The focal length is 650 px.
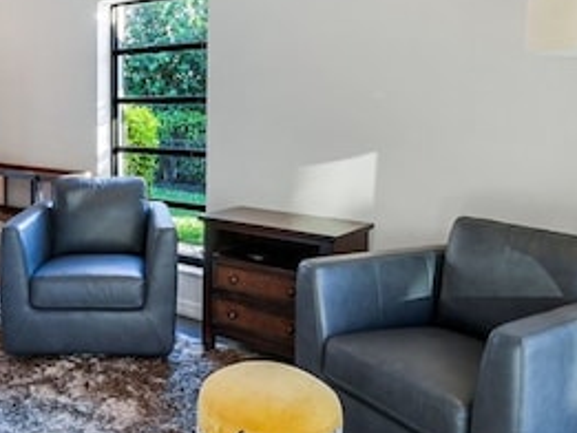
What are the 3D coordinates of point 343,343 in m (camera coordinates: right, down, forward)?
(0.17, 0.43, 2.48)

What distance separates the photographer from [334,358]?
97.8 inches

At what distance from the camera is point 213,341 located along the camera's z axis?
353 centimetres

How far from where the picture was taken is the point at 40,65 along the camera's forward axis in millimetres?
4617

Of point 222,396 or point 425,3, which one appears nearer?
point 222,396

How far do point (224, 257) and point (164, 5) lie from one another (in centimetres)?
180

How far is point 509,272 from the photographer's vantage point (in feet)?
8.67

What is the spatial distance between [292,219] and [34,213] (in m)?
1.38

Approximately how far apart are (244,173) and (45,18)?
2085 millimetres

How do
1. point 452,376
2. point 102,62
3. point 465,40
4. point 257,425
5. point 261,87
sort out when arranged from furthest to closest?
point 102,62, point 261,87, point 465,40, point 452,376, point 257,425

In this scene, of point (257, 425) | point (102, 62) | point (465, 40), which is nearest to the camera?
point (257, 425)

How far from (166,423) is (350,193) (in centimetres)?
146

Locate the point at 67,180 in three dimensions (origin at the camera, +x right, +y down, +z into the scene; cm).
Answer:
(-129, -20, 366)

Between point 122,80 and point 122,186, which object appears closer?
point 122,186

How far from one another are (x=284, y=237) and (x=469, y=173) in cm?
87

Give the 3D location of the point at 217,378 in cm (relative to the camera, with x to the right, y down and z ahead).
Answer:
(-23, 48, 207)

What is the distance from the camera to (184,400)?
292 centimetres

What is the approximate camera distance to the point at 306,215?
11.9 ft

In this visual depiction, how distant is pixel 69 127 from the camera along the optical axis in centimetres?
454

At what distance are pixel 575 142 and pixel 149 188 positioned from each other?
254 centimetres

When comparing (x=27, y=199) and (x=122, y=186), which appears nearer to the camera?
(x=122, y=186)

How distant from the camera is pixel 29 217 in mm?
3295

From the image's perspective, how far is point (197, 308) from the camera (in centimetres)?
412
